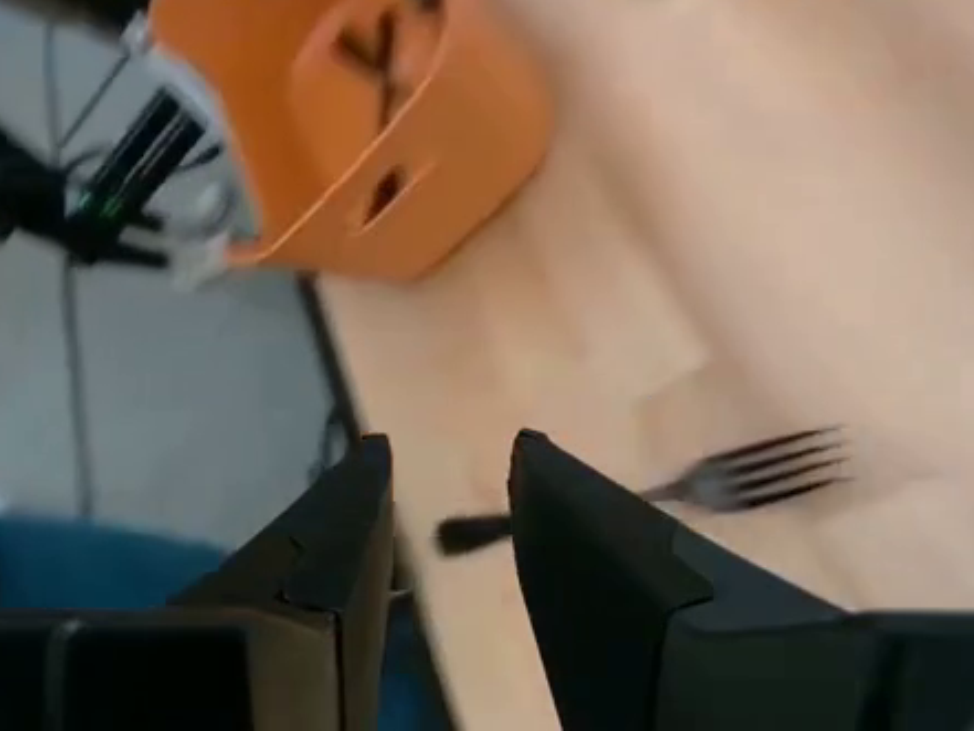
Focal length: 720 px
Would the gripper have to move left or right to meet the fork at (776, 469)? Answer: right
What is the projected distance from the fingertips to the fork at (776, 469) along the approach direction, in cm? Answer: 15.6 centimetres
